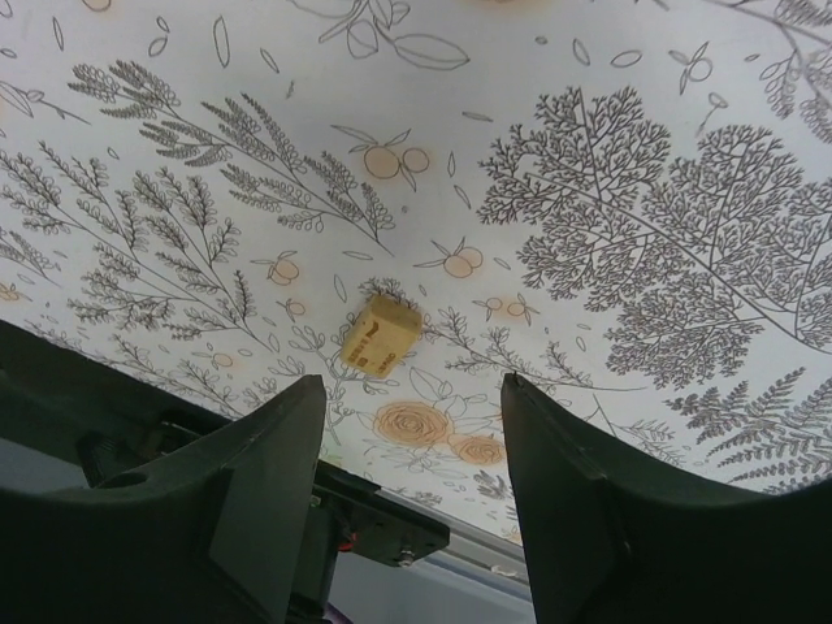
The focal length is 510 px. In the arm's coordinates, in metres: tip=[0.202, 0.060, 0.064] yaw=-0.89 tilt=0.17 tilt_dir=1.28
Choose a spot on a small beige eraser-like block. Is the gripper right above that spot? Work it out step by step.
Small beige eraser-like block: at (385, 330)
Spot straight below the gripper: (427, 269)
Error right in the image ≈ -0.015 m
Error up in the image ≈ -0.021 m
Image right, in the arm's axes = (cos(yaw), sin(yaw)) = (cos(-0.89), sin(-0.89)) = (0.629, -0.777)
Image up, in the arm's axes = (-sin(yaw), cos(yaw)) = (0.777, 0.629)
Move = error right · image right + error up · image up = -0.015 · (0.629, -0.777) + (-0.021) · (0.777, 0.629) = (-0.026, -0.002) m
Goal = tip + move = (0.202, 0.060) + (-0.026, -0.002) = (0.176, 0.058) m
Length of the move = √((-0.026)² + (-0.002)²) = 0.026 m
Lined up (within 0.02 m)? 0.026 ≥ 0.02, so no
